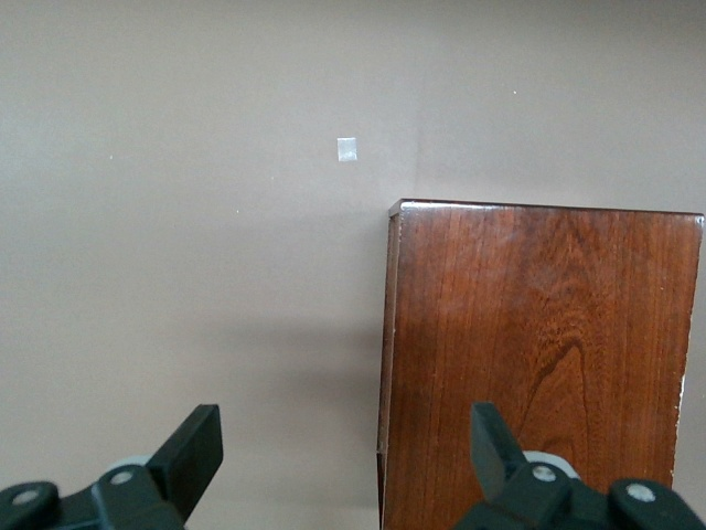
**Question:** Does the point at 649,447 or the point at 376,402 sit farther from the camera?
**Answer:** The point at 376,402, I'd say.

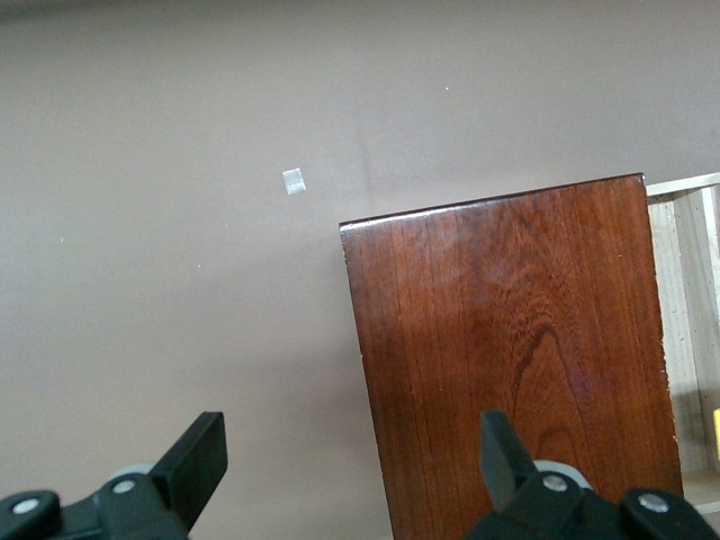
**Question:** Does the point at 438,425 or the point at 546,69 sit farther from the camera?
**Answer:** The point at 546,69, I'd say.

